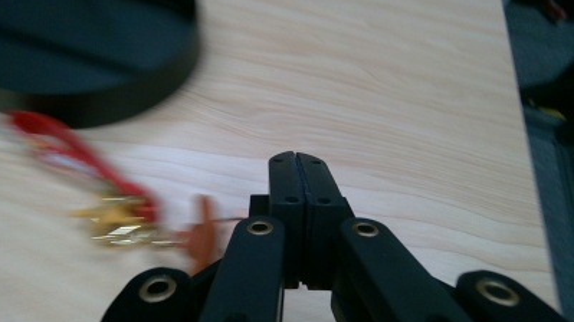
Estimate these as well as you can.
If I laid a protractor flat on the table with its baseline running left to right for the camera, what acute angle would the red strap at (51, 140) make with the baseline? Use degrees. 34 degrees
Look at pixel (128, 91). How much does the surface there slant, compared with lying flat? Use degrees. 87 degrees
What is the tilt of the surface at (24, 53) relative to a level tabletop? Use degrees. 1 degree
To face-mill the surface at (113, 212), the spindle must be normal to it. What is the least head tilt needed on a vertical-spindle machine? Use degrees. 8 degrees
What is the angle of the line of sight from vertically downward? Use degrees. 35 degrees
